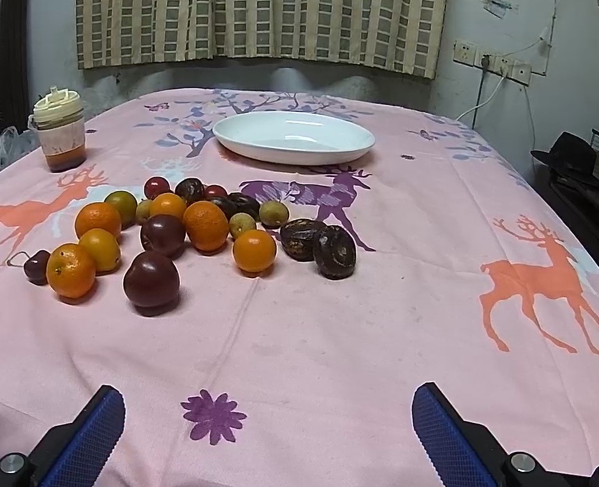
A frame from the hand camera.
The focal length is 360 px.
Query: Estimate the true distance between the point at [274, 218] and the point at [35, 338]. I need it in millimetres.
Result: ~235 millimetres
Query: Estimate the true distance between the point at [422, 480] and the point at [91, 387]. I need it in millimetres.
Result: ~180 millimetres
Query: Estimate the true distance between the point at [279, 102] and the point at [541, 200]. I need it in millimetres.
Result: ~597 millimetres
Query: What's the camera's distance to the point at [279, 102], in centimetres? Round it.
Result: The depth is 81 centimetres.
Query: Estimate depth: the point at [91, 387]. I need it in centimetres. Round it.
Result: That's 16 centimetres.
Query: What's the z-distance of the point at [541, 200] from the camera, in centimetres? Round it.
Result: 49 centimetres from the camera.
